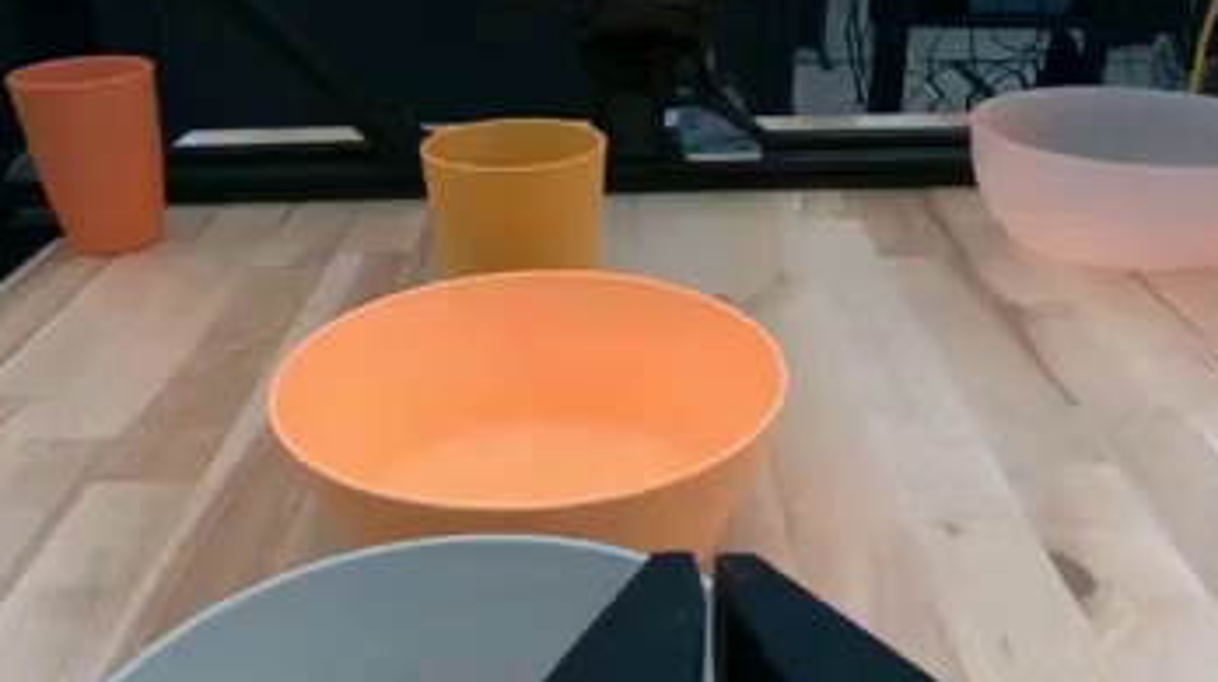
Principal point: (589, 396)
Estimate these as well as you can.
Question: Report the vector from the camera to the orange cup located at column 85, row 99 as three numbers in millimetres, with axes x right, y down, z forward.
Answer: -284, -169, 626

